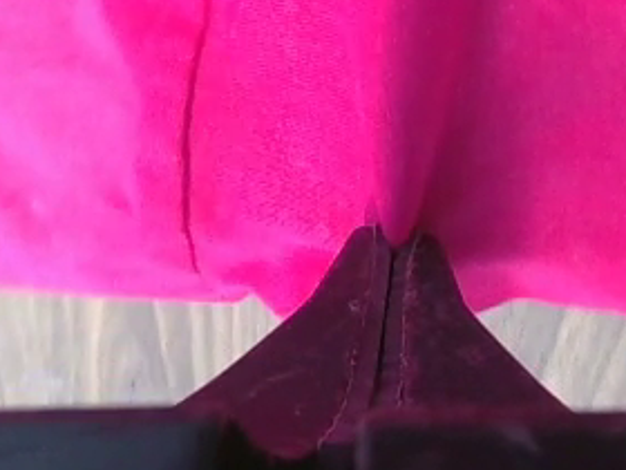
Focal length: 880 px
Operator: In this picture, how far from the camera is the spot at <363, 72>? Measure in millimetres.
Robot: I'd say 143 millimetres.
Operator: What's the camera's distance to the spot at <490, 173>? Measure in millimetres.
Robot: Roughly 145 millimetres from the viewpoint.
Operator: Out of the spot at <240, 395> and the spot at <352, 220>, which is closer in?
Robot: Should be the spot at <240, 395>.
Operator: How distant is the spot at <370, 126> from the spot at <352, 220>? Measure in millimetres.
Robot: It's about 20 millimetres.
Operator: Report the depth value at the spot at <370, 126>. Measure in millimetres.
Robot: Estimated at 148 millimetres.
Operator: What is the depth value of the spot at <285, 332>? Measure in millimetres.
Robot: Estimated at 100 millimetres.
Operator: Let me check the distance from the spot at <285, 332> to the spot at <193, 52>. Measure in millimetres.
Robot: I'd say 68 millimetres.
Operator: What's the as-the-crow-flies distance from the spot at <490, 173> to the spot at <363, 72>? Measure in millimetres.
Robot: Close to 27 millimetres.
